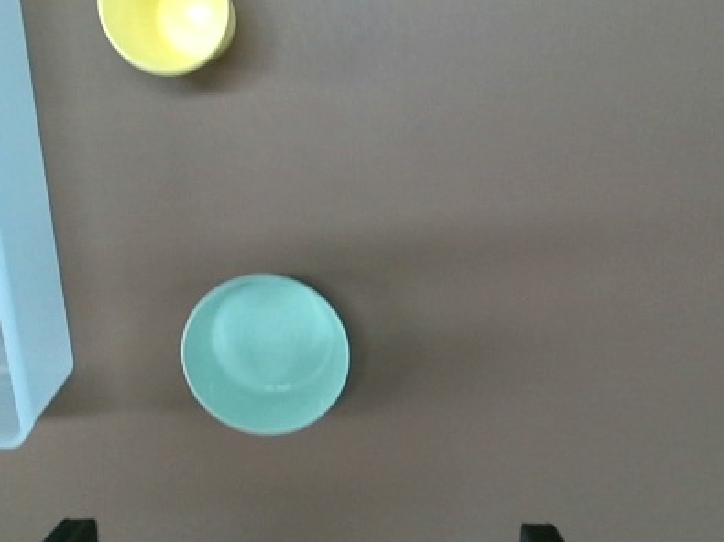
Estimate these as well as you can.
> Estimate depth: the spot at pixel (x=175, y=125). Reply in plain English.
The spot at pixel (x=175, y=125) sits about 0.511 metres away.
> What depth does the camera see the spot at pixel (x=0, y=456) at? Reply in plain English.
0.575 metres, roughly.
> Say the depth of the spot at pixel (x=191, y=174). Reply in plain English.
0.520 metres from the camera.
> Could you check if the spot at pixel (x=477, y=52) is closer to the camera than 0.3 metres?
no
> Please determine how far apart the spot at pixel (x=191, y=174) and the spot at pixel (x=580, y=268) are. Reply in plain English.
0.298 metres
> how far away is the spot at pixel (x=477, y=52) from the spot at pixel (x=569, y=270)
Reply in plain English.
Estimated: 0.175 metres.
